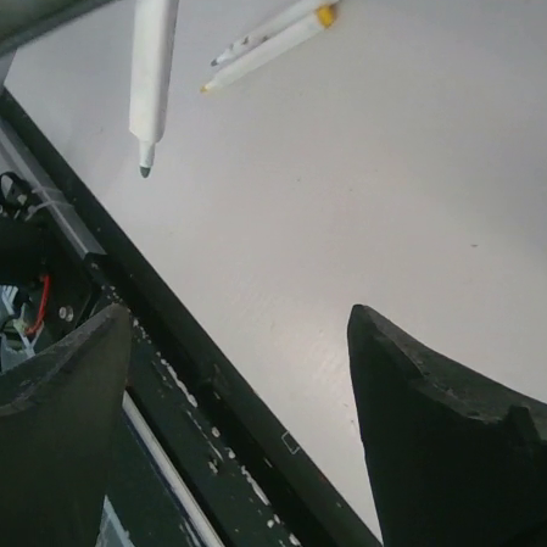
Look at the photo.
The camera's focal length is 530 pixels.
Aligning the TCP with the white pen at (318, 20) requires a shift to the right.
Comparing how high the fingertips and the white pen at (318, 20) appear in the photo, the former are lower.
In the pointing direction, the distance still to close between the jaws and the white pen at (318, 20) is 0.228 m.
